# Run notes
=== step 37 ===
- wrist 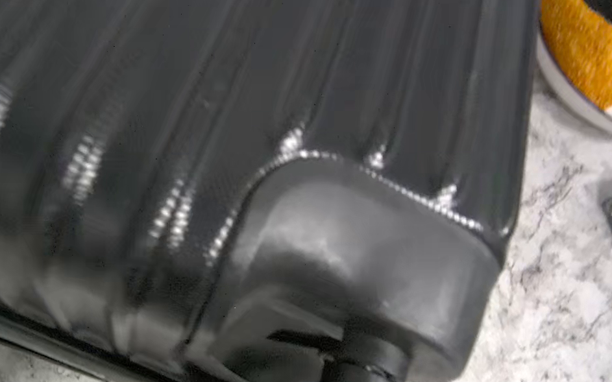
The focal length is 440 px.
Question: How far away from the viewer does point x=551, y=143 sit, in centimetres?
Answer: 48.9cm.

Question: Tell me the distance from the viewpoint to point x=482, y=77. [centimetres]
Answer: 12.5cm.

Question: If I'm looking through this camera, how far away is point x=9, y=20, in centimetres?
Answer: 8.3cm.

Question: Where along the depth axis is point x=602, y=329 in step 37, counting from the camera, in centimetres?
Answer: 41.9cm.

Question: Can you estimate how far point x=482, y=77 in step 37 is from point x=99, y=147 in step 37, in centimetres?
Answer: 9.6cm.

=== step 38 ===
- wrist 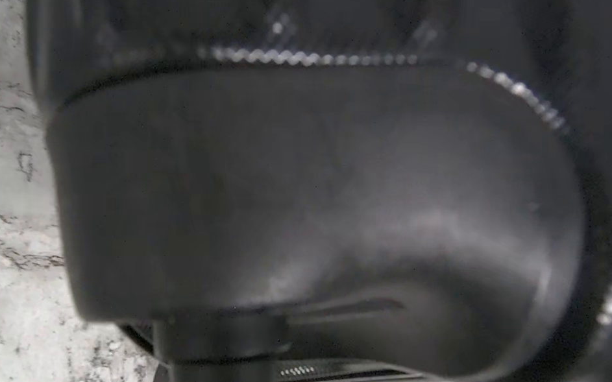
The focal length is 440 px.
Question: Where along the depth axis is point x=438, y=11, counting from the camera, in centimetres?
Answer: 5.8cm.

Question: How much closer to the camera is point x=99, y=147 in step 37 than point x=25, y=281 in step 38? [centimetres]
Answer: 13.9cm.

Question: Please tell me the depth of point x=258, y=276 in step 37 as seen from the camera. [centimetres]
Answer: 8.9cm.

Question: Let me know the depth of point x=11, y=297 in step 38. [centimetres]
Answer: 21.6cm.

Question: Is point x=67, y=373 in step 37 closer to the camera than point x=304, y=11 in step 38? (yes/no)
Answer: No.

